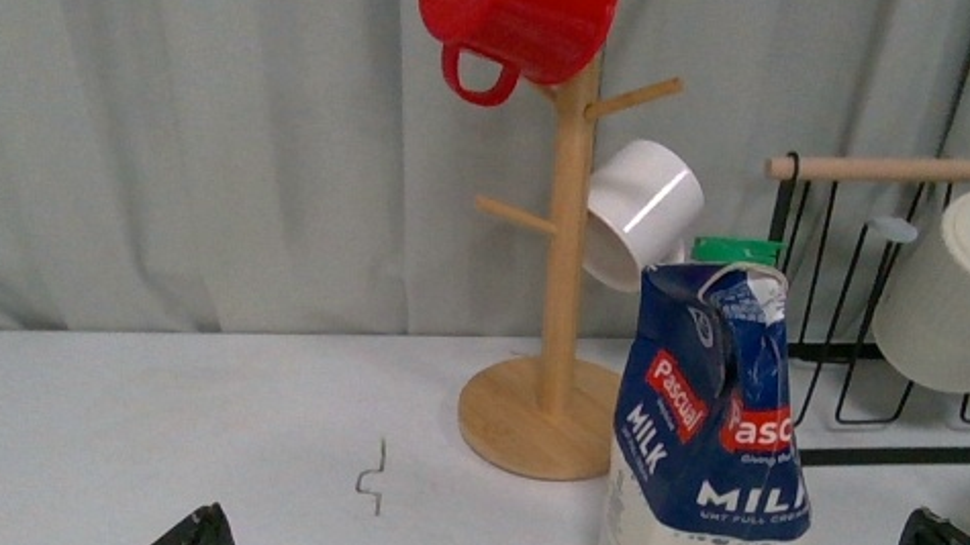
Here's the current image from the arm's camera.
<question>Identify whether the milk @ (705, 456) is left or right of the gripper in the image.</question>
<answer>right</answer>
<question>How deep is the milk @ (705, 456) relative to the fingertips, in the gripper's pointing direction in cm? Digits only.</question>
<answer>15.5</answer>
